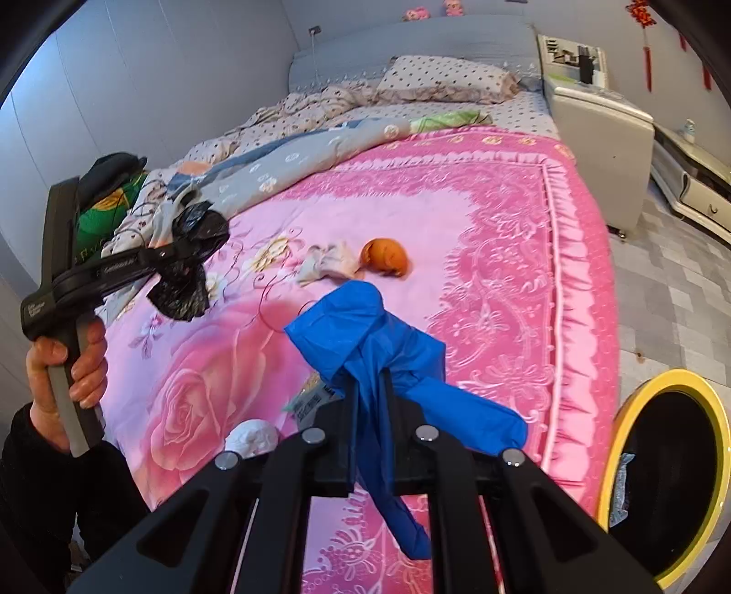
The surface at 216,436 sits 23 cm from the camera.
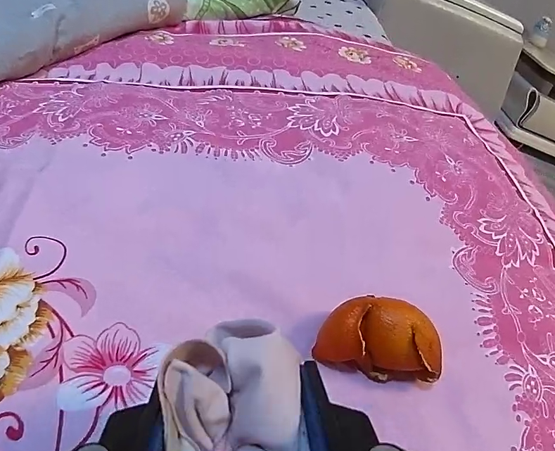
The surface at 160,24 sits 55 cm from the camera.
